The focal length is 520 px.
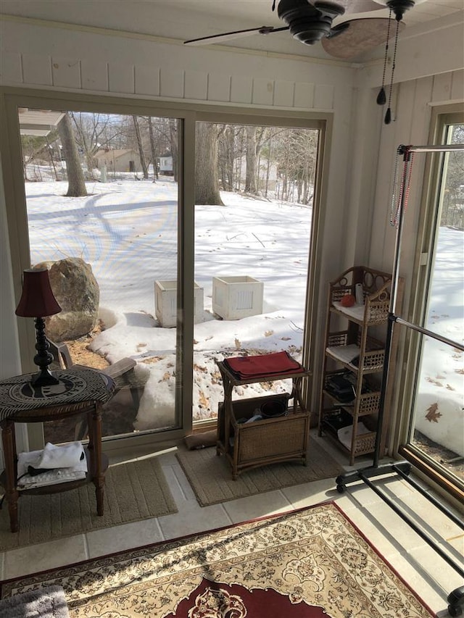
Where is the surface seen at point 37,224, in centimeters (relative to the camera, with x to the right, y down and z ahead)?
(-111, -48, 295)

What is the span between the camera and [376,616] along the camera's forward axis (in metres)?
2.28

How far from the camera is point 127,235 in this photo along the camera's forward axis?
3158 millimetres

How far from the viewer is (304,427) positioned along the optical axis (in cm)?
333

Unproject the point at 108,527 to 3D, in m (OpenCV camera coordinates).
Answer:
(-0.67, 1.18, 2.79)

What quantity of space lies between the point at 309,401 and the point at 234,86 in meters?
2.24

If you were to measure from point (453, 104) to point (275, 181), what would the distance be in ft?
3.71

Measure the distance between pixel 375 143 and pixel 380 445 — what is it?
79.7 inches

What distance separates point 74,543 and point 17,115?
2260mm

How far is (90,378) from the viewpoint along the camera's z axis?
2.87 meters

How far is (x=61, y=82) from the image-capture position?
273 centimetres

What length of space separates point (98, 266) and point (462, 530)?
2569 millimetres

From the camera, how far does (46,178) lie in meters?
2.88

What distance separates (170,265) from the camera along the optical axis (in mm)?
3324

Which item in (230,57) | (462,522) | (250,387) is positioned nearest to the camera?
(462,522)

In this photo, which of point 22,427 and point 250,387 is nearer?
point 22,427

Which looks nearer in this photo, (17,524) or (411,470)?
(17,524)

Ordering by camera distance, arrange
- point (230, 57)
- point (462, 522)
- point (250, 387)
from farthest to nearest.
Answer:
point (250, 387) > point (230, 57) > point (462, 522)

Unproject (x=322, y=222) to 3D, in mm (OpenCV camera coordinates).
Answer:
(630, -602, 3572)

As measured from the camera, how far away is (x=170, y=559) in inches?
101

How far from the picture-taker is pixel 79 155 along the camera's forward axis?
9.59 feet

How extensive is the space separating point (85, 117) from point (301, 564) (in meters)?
2.64

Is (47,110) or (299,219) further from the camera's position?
(299,219)
